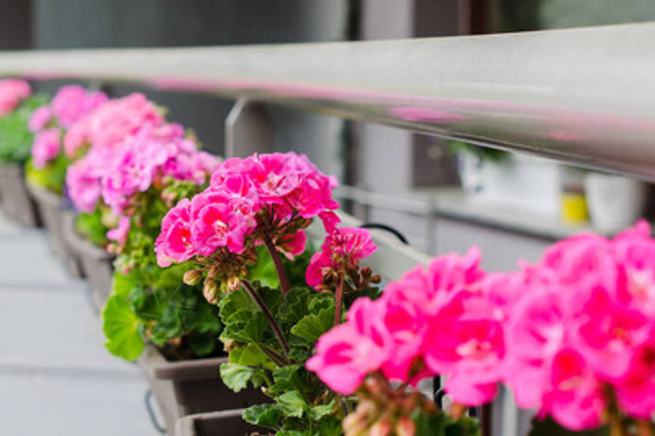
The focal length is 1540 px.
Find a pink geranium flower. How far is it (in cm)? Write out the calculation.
Location: (352, 348)
Endpoints: (326, 384), (382, 310)
Apparent size = sqrt((382 - 326)^2 + (384 - 310)^2) = 93 px
Actual size: about 4.7 cm
Distance from the camera = focal length * actual size / apparent size = 1540 * 4.7 / 93 = 77.8 cm
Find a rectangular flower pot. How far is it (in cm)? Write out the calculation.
Location: (192, 387)
Endpoints: (143, 374), (269, 400)
Apparent size = sqrt((269 - 143)^2 + (400 - 374)^2) = 129 px
Actual size: about 10.1 cm
Distance from the camera = focal length * actual size / apparent size = 1540 * 10.1 / 129 = 120.6 cm
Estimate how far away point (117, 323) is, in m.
1.264
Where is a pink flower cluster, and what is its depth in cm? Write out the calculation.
Location: (246, 207)
Endpoints: (156, 243), (333, 177)
Apparent size = sqrt((333 - 156)^2 + (243 - 177)^2) = 189 px
Actual size: about 12.1 cm
Distance from the camera = focal length * actual size / apparent size = 1540 * 12.1 / 189 = 98.6 cm
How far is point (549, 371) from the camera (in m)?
0.709
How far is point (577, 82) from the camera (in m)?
0.758
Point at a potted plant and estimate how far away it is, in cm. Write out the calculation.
Location: (156, 289)
Endpoints: (143, 128), (172, 433)
Apparent size = sqrt((172 - 143)^2 + (433 - 128)^2) = 306 px
Actual size: about 25.3 cm
Distance from the camera = focal length * actual size / apparent size = 1540 * 25.3 / 306 = 127.3 cm
